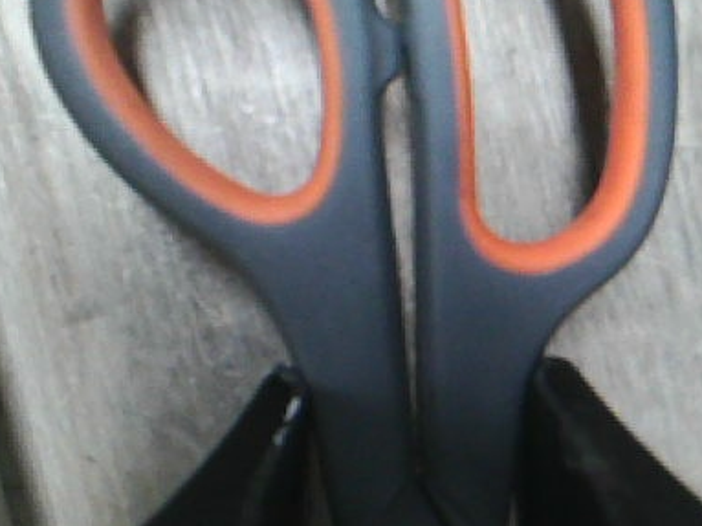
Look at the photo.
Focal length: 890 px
Query: Depth reading at the scissors at (420, 475)? Tell me briefly.
Result: I'd estimate 0.110 meters.
